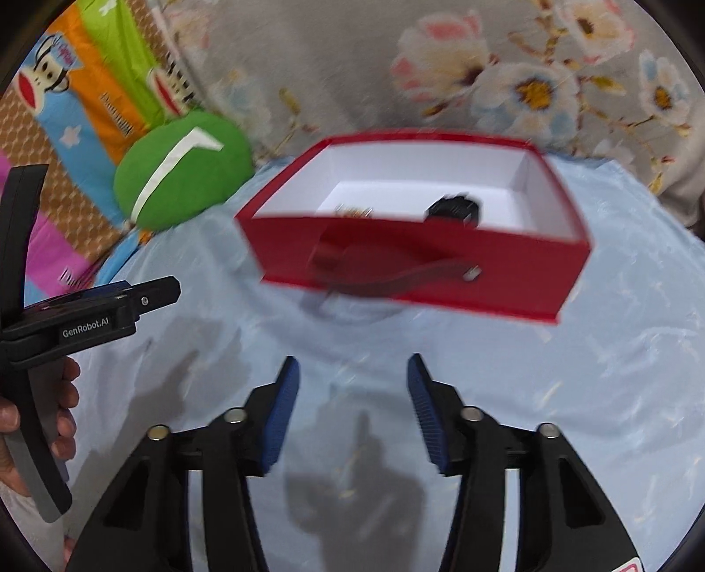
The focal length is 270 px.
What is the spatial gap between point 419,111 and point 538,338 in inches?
17.41

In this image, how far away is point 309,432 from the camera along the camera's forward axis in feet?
0.601

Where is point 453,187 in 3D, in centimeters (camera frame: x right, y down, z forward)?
(15.4, -16.8, 38.1)

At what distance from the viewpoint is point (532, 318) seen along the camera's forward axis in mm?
216

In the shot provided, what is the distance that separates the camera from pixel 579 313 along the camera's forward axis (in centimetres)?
20.6

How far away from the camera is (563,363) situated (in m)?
0.179

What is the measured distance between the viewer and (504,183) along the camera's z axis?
0.348 meters

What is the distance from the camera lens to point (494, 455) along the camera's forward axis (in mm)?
56

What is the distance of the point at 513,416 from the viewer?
6.31 inches

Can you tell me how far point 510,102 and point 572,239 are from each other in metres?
0.340

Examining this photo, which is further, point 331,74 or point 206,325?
point 331,74

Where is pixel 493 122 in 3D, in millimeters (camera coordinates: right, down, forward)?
(259, -324, 385)

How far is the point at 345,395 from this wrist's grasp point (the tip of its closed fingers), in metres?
0.082

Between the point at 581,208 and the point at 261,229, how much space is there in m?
0.455

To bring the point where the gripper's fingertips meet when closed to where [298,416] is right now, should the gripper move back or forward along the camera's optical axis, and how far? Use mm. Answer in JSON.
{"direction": "forward", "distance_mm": 64}

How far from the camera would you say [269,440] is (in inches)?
2.77

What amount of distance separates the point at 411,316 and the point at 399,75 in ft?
1.391

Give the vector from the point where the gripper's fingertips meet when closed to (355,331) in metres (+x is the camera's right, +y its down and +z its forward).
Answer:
(0.000, -0.004, 0.114)

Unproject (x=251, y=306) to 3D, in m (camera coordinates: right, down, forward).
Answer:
(-0.113, 0.012, 0.286)

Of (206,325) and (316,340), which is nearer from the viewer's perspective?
(316,340)

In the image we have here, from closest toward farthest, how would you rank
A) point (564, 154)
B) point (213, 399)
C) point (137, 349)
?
point (213, 399) → point (137, 349) → point (564, 154)

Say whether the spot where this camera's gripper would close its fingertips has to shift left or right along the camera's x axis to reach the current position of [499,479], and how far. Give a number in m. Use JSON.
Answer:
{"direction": "right", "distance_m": 0.034}

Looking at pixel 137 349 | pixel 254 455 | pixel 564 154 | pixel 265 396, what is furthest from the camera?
pixel 564 154

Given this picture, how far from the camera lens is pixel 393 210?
36.4 centimetres

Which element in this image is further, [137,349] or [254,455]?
[137,349]

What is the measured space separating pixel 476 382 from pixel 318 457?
0.130 m

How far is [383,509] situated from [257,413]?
0.127 m
